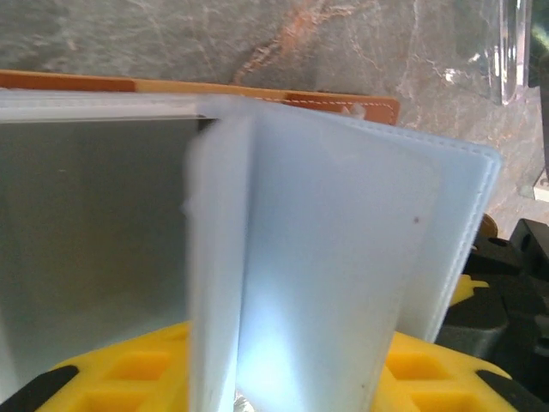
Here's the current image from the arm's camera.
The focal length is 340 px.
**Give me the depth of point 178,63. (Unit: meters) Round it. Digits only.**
0.09

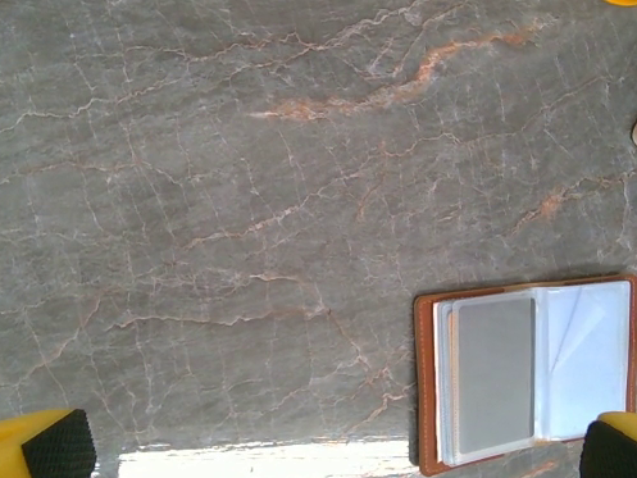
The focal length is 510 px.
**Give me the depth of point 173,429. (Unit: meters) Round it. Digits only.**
0.24

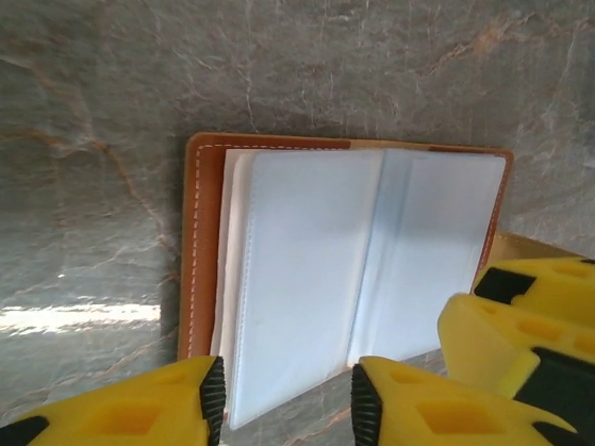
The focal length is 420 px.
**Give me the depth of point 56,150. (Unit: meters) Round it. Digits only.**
0.11

